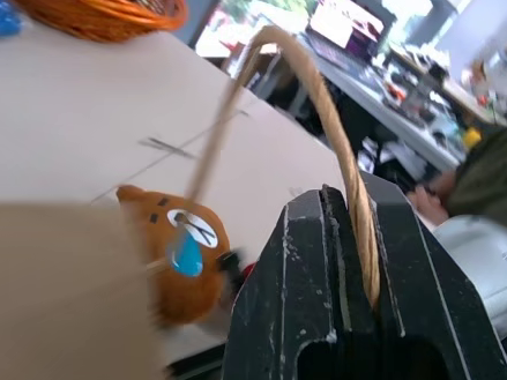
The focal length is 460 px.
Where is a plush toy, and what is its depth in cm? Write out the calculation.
Pixel: (195, 261)
Opposite edges: (166, 194), (206, 313)
Apparent size = √((206 - 166)² + (313 - 194)²) = 126 px
True size ≈ 8.3 cm
Distance from the camera = focal length · true size / apparent size = 460 · 8.3 / 126 = 30.3 cm
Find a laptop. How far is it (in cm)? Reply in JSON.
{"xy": [344, 32], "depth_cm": 159.9}
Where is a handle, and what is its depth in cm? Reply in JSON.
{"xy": [292, 52], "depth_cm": 8.2}
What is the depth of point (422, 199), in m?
1.02
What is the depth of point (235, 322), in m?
0.06
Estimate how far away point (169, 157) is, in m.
0.43
